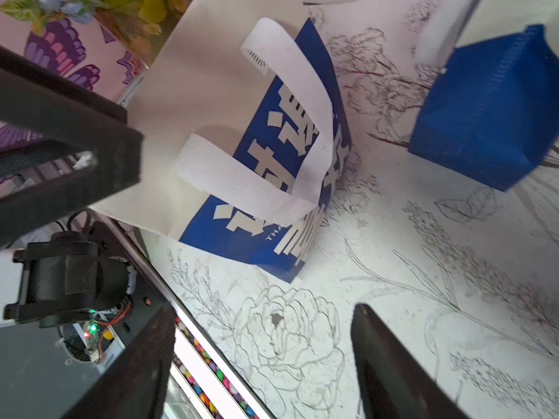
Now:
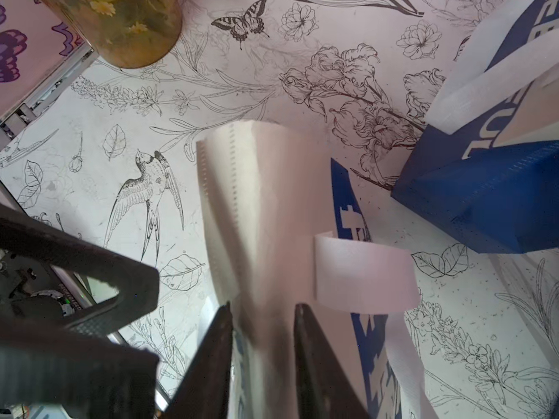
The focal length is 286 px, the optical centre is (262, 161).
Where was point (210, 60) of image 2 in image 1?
hidden
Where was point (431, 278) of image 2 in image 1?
[458, 223]
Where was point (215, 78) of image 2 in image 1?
hidden
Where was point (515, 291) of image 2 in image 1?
[553, 228]
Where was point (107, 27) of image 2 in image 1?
[155, 46]
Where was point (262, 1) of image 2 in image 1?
hidden
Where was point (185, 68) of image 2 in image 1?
hidden
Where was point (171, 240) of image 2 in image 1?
hidden
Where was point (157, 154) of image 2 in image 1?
hidden
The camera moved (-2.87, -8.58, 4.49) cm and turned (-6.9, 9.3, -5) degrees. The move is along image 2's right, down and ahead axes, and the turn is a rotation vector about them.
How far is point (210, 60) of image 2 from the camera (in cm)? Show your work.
In image 1: hidden, so can't triangulate
Estimated depth ≈ 42.7 cm
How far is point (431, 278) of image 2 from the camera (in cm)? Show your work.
In image 1: (458, 223)
Lens distortion: small, but non-square pixels can throw off triangulation
Estimated depth ≈ 33.6 cm
